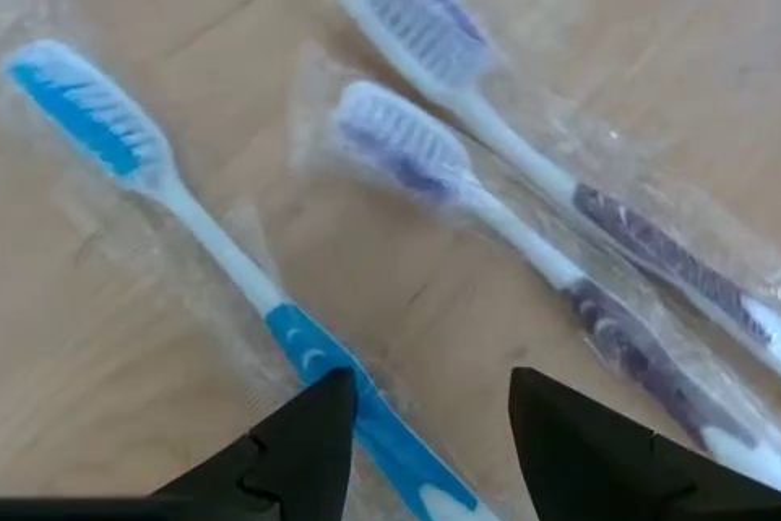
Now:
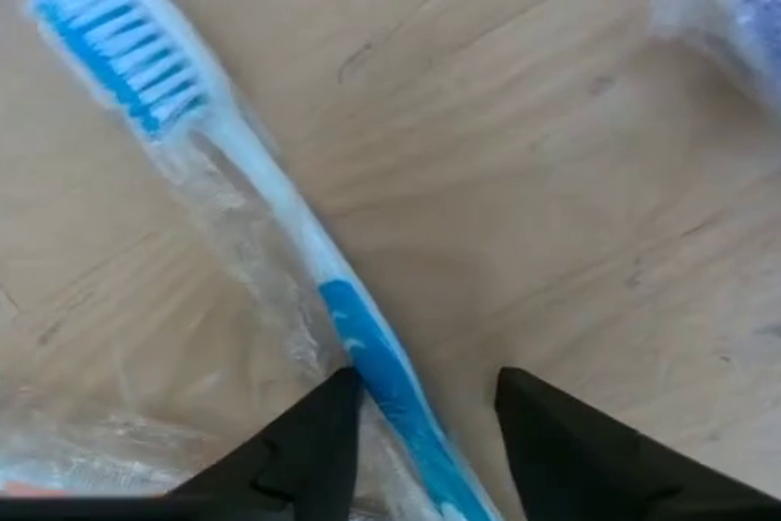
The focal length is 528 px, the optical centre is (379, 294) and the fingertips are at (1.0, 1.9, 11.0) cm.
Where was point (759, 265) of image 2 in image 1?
[478, 307]
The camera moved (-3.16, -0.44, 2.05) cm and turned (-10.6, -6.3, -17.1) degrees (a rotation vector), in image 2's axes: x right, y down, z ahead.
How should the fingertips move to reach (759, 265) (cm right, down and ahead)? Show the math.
In image 1: (478, 307)
Lens distortion: small
Without the rotation = (478, 307) rotated by (10.6, 6.3, 17.1) degrees = (546, 248)
Parallax in x = 546 − 759 = -213 px
Pixels from centre = 546 − 379 = 167 px
Depth = (focal length × move right − pixels from centre × move ahead) ÷ parallax = (528 × (-3.16) − 167 × 2.05) ÷ (-213) = (-1668.48 − 342.35) ÷ (-213) = -2010.83 ÷ (-213) = 9.4 cm
Right of the camera = (x − centre x) × depth ÷ focal length = (759 − 379) × 9.4 ÷ 528 = 6.8 cm
Down from the camera = (y − centre y) × depth ÷ focal length = (265 − 294) × 9.4 ÷ 528 = -0.5 cm
Offset = (right, down, depth) − fingertips = (6.8, -0.5, 9.4) − (1.0, 1.9, 11.0) = (5.8, -2.4, -1.6) cm
Between the fingers? no
